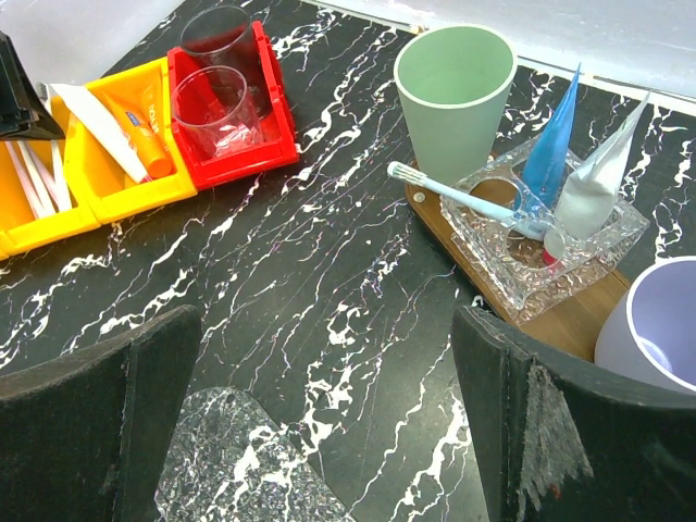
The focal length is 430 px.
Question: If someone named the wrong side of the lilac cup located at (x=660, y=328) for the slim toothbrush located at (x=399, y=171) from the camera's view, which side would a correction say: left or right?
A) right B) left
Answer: B) left

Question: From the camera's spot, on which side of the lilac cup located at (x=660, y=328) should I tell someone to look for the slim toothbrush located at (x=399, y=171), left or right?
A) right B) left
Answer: B) left

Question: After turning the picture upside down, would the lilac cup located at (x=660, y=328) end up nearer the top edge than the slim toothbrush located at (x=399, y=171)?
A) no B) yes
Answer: B) yes

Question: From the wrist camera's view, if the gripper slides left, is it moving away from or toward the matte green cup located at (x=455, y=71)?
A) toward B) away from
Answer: B) away from

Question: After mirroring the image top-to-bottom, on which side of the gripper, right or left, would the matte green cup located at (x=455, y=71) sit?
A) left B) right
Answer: B) right

